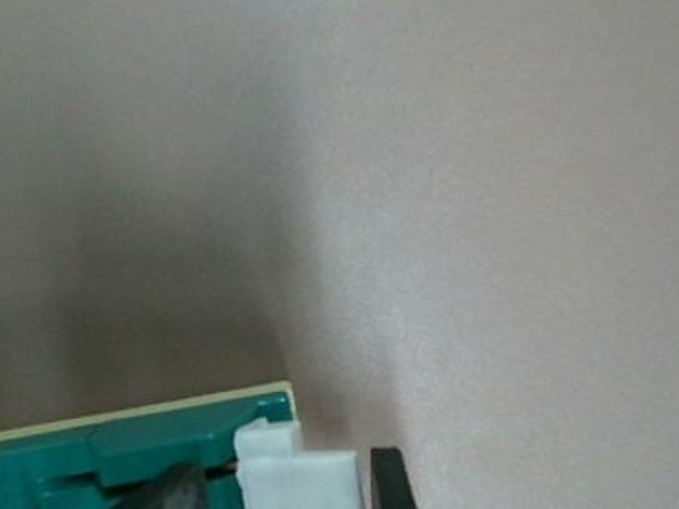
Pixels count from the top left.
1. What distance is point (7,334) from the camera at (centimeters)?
19.0
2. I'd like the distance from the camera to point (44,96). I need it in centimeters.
19.8
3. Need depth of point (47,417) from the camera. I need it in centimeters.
19.0
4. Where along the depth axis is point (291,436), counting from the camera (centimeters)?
14.7
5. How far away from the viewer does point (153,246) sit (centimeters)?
19.8
